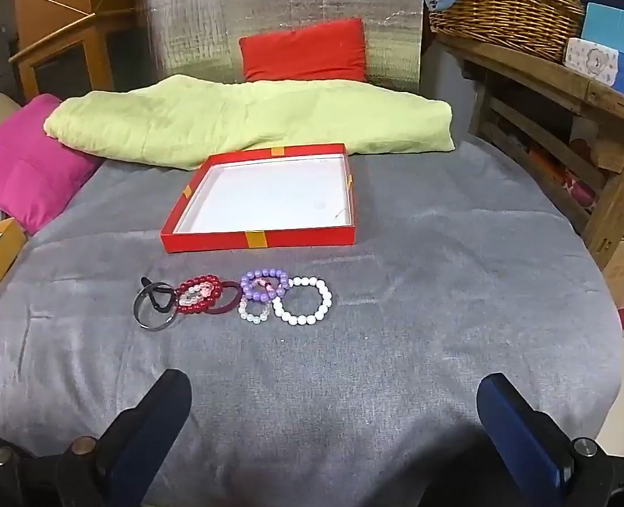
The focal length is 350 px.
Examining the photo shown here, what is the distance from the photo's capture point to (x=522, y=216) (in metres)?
0.493

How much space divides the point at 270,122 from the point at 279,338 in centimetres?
47.9

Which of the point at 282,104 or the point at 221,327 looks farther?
the point at 282,104

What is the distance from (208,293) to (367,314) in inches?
6.96

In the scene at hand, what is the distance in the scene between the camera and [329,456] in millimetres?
280

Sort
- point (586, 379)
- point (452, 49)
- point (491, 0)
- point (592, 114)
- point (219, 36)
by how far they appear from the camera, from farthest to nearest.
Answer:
point (219, 36) > point (452, 49) > point (491, 0) > point (592, 114) > point (586, 379)

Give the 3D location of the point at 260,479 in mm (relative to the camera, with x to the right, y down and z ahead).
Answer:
(-53, 216, 278)

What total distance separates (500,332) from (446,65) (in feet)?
3.641

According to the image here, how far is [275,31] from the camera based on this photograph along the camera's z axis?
1.018 m

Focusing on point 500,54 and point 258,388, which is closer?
point 258,388

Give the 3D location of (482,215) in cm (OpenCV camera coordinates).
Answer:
(26.5, -6.2, 49.2)

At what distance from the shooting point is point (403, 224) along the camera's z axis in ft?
1.582

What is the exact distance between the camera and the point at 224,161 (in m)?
0.652

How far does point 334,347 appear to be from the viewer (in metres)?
0.336

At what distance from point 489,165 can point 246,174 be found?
18.93 inches

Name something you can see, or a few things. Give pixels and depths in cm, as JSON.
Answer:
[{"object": "red box", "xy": [259, 238], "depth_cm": 44.2}, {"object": "green blanket", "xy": [248, 118], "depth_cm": 67.0}, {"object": "grey cloth", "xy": [439, 325], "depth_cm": 34.6}]

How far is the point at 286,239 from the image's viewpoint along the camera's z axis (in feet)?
1.454

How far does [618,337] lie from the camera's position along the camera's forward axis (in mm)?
327
